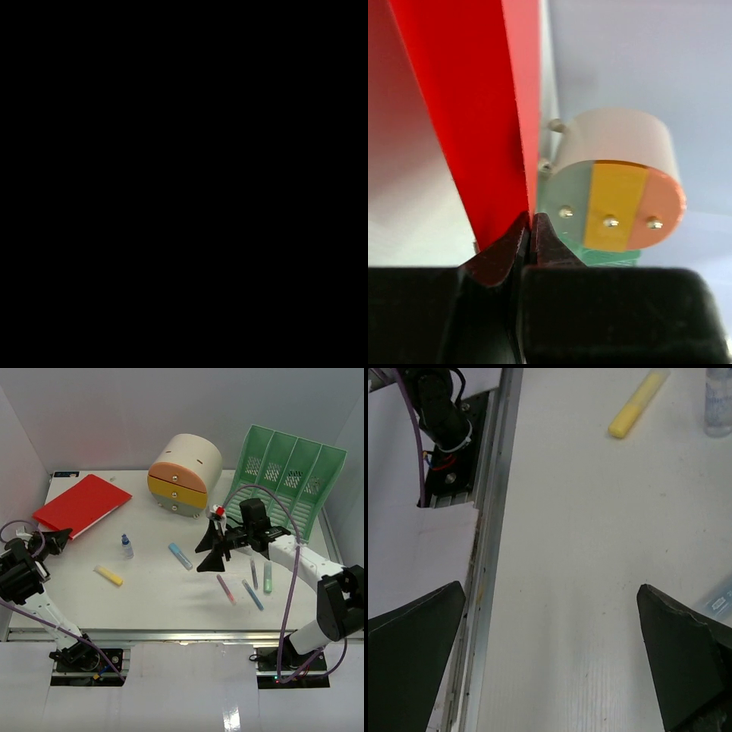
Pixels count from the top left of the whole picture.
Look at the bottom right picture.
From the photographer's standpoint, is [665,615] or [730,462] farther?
[730,462]

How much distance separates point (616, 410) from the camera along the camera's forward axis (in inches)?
16.36

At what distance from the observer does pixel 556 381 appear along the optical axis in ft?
1.612

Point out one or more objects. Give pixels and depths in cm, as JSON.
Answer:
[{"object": "metal rail", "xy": [487, 559], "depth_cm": 41.6}]

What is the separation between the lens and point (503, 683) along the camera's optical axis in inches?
12.76

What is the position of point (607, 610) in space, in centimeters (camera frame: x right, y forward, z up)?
(5.8, 31.1, -6.1)

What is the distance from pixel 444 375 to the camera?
1.356ft

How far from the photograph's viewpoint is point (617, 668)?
28.5 cm

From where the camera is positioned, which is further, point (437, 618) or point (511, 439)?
point (511, 439)

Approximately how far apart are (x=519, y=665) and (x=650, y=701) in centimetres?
13.4

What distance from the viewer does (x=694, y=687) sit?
8.4 cm

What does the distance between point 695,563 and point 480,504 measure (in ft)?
0.981

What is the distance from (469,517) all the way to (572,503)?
0.154 meters

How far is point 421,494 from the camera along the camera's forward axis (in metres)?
0.486

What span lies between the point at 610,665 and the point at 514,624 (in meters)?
0.116

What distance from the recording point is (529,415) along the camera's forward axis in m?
0.484

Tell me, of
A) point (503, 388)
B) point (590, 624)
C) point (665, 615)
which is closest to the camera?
point (665, 615)

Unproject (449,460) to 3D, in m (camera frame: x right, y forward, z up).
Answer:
(-0.156, 0.494, 0.139)
